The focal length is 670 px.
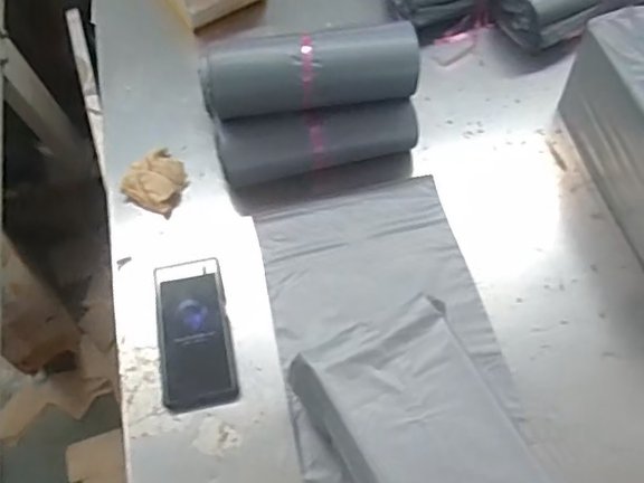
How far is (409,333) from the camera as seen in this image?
0.62m

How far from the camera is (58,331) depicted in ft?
4.64

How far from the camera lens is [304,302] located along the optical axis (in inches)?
29.45

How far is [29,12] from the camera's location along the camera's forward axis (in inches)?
84.25

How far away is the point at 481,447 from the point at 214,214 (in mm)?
423

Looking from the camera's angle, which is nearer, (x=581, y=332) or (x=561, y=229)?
(x=581, y=332)

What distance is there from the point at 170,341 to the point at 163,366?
2.7cm

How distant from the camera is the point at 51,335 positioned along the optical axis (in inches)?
55.46

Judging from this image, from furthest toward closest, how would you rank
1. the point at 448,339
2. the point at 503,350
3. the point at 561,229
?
1. the point at 561,229
2. the point at 503,350
3. the point at 448,339

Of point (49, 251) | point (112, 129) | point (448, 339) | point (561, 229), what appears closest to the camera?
point (448, 339)

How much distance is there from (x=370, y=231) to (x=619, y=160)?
295 millimetres

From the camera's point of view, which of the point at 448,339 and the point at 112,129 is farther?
the point at 112,129

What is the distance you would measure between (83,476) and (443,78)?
113.4 cm

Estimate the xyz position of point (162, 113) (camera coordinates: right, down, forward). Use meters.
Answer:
(-0.213, -0.171, 0.903)

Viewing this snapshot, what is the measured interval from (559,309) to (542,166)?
198 mm

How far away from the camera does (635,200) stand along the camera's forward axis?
749 mm

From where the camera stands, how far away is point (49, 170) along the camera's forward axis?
1.70m

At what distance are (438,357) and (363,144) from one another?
31.3cm

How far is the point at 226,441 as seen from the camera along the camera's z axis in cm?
66.7

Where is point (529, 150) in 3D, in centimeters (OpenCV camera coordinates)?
(26.1, -11.5, 85.0)

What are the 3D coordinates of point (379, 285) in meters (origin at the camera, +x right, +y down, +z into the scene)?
(0.064, 0.049, 0.754)

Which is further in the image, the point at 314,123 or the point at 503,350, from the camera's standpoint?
the point at 314,123

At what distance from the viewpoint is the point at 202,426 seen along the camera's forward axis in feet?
2.23
